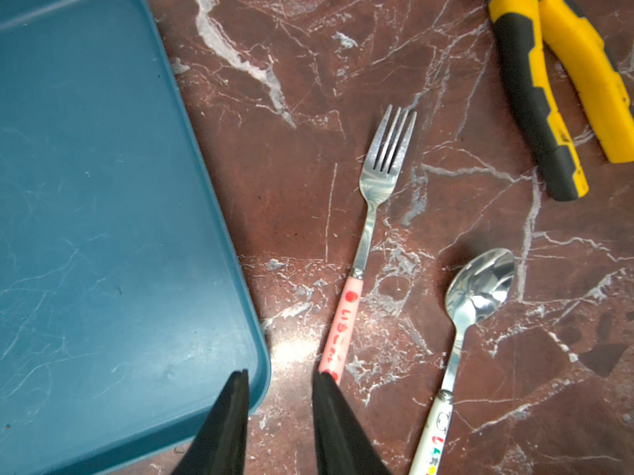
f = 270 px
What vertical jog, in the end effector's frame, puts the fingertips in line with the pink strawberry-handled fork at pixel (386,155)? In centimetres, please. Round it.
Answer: It's 5 centimetres up.
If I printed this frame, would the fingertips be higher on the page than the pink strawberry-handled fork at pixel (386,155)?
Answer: No.
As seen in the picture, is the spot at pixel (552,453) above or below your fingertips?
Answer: In the picture, the spot at pixel (552,453) is below the fingertips.
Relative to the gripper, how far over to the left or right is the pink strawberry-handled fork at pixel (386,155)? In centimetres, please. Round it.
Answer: Probably 7 centimetres right.
